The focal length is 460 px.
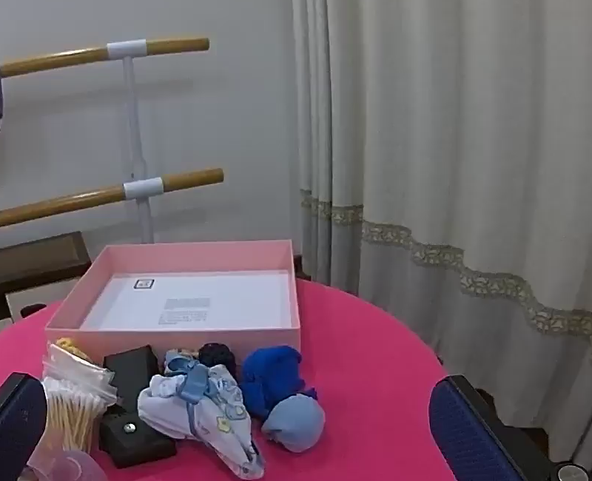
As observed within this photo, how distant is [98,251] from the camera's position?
1758 millimetres

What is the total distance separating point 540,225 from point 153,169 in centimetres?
143.8

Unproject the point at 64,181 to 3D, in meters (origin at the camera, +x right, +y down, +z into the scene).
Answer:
(-0.893, -0.235, 1.604)

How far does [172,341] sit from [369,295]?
1.323 metres

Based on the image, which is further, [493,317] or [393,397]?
[493,317]

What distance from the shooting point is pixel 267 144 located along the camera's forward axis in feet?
6.669

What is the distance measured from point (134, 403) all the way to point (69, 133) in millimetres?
1483

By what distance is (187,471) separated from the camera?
0.340m

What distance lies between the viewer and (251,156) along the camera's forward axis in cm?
201.2

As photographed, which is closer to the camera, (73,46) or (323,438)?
(323,438)

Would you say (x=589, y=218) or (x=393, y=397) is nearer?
(x=393, y=397)

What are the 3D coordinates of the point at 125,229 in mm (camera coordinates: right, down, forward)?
(-699, -46, 1793)

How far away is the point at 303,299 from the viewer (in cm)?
61.0

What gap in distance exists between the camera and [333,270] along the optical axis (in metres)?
1.868

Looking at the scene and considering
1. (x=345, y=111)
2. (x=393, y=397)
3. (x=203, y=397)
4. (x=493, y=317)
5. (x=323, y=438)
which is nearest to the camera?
(x=203, y=397)

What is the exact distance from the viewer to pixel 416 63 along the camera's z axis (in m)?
1.237

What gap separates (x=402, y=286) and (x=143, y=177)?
98.2cm

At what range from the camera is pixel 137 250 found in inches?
26.16

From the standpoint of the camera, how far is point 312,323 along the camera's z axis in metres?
0.554

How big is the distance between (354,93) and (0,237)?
144.7cm

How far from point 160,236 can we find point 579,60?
1.689m

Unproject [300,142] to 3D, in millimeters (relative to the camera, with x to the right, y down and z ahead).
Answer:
(25, -412, 1900)

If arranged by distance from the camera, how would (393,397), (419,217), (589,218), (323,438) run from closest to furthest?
(323,438) → (393,397) → (589,218) → (419,217)
